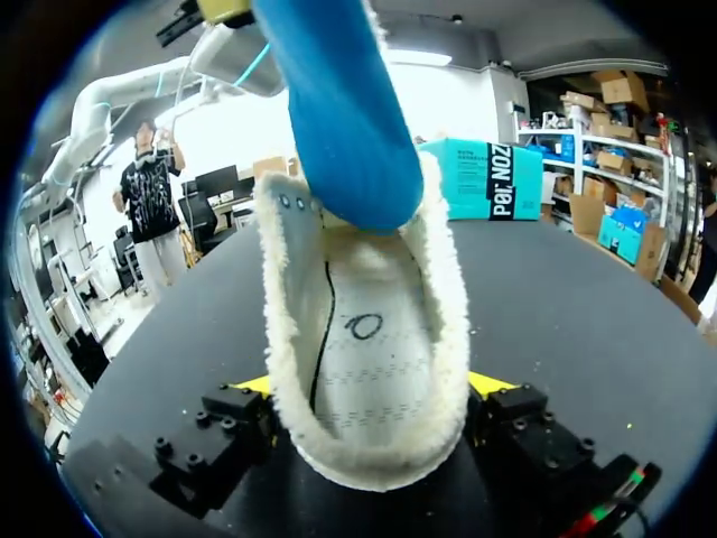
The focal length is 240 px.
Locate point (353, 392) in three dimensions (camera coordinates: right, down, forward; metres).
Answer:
(-0.008, 0.040, 0.082)

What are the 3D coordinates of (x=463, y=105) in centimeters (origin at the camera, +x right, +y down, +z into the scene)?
(126.5, -256.6, 244.1)

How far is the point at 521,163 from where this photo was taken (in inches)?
12.95

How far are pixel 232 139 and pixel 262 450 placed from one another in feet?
11.386

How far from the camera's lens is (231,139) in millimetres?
2229

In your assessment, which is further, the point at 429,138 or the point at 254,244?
the point at 429,138

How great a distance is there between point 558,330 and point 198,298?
346 millimetres

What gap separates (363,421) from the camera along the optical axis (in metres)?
0.070

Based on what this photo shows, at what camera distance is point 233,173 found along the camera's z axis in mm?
2293

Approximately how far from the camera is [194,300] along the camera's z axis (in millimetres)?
212

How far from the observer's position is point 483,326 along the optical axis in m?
0.148

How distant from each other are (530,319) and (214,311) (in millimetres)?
275

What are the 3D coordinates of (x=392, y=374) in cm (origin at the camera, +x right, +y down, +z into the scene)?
(0.7, 3.5, 8.7)

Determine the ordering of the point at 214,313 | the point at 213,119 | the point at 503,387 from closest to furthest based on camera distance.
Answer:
the point at 503,387, the point at 214,313, the point at 213,119

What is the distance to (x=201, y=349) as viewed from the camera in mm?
143

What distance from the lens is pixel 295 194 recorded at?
125 mm

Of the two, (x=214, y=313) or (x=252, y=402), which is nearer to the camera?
(x=252, y=402)

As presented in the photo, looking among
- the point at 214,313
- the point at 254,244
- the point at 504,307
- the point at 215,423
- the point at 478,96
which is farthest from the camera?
the point at 478,96

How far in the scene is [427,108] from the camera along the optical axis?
2.457 m

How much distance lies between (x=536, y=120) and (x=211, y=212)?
4.314 m

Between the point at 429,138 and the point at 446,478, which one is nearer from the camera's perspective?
the point at 446,478

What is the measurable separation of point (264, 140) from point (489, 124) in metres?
3.107

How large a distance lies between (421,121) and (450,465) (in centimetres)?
342.2
